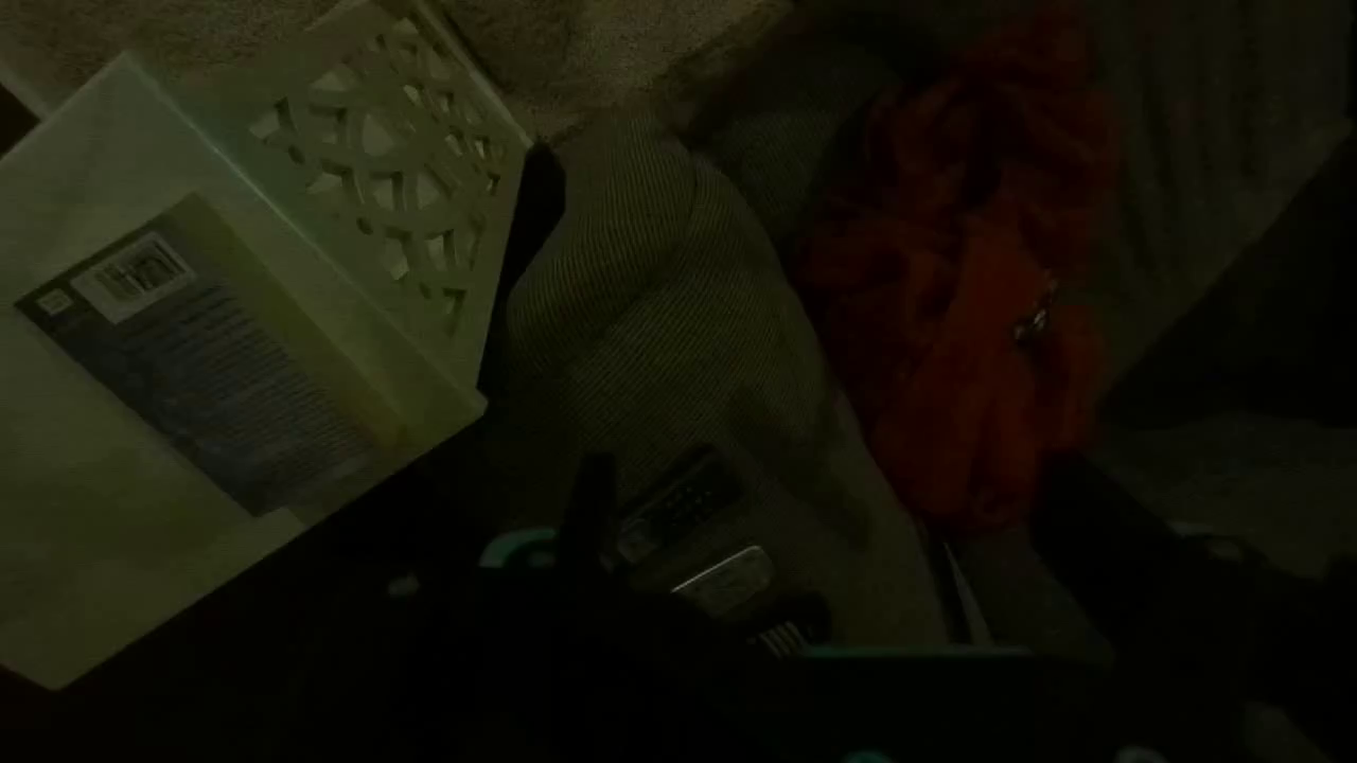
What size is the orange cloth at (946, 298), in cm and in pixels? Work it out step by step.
True size ≈ 46.3 cm
Opposite edges: (929, 518), (966, 55)
Apparent size = sqrt((966 - 929)^2 + (518 - 55)^2) = 464 px
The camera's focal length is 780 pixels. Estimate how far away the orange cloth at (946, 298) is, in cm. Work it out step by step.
Distance = focal length * true size / apparent size = 780 * 46.3 / 464 = 77.8 cm
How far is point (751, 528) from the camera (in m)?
0.661
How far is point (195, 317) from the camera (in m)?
0.404
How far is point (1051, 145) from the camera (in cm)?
75.2
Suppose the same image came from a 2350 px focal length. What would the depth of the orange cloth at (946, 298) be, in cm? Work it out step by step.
Distance = focal length * true size / apparent size = 2350 * 46.3 / 464 = 234.5 cm
